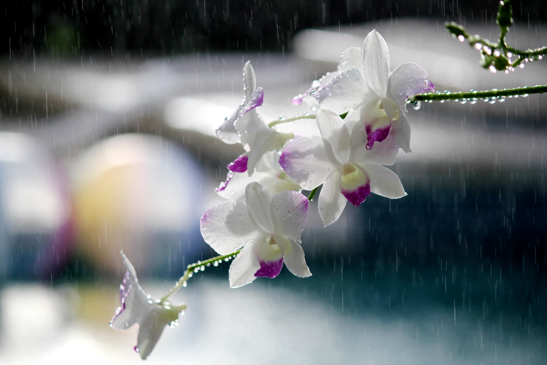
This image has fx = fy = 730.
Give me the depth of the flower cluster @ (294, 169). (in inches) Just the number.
13.3
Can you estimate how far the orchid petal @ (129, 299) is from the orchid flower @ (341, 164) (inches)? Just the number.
5.0
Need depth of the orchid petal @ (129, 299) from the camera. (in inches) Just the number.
14.5
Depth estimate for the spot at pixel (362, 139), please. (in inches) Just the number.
13.3
